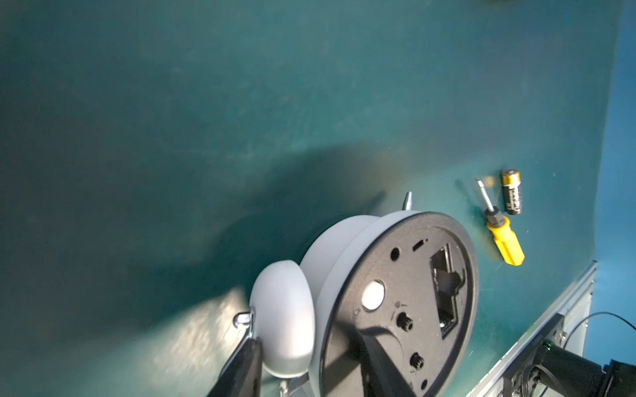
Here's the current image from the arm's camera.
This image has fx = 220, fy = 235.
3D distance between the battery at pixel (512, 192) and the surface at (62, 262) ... 346 mm
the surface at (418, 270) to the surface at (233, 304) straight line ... 98 mm
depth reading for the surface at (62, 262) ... 86 mm
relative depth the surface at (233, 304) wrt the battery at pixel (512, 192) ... -116 mm
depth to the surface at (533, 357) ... 346 mm
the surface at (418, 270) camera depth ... 109 mm
